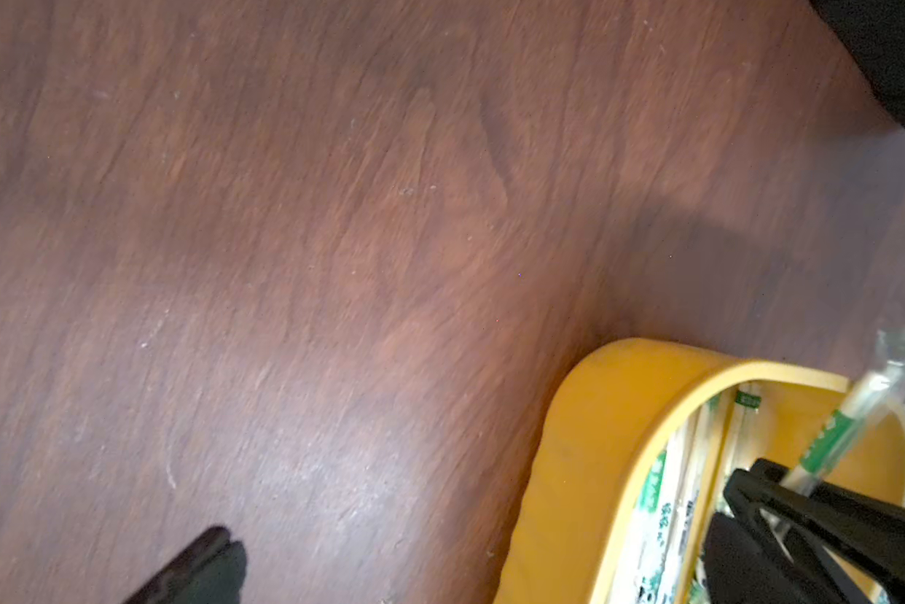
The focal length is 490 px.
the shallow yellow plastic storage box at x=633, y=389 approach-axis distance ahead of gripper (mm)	70
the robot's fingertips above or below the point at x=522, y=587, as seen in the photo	above
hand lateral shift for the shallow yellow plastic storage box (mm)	right by 53
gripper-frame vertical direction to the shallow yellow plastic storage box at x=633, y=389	down
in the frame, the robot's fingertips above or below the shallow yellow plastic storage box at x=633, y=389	below
